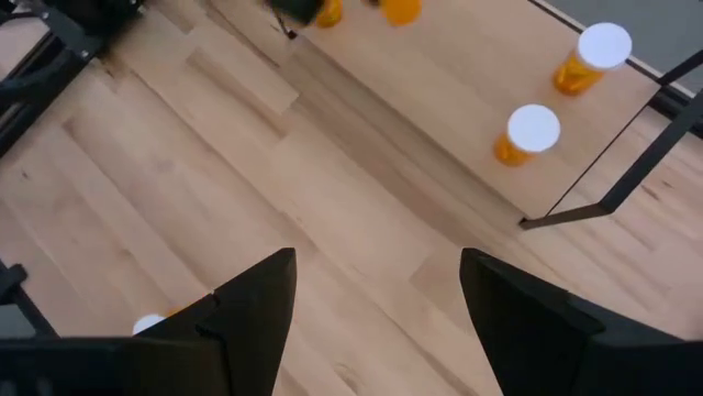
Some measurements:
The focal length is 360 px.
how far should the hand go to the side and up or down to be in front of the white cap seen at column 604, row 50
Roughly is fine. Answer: Right: 22 centimeters and up: 7 centimeters
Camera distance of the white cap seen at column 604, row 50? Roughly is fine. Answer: 32 centimeters
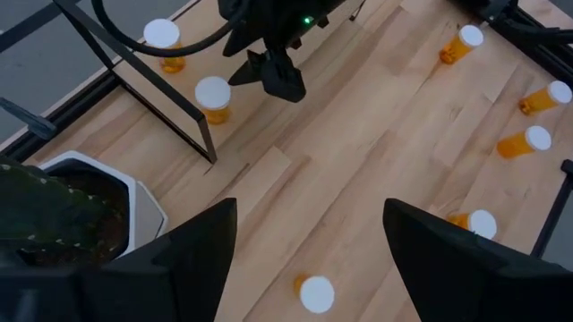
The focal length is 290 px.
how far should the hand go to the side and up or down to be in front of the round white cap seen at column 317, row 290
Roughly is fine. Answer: Right: 3 centimeters and down: 22 centimeters
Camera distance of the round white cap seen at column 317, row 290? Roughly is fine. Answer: 37 centimeters
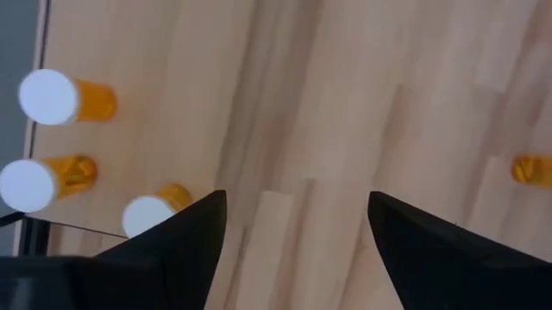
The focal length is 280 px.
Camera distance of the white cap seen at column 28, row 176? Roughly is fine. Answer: 23 centimeters
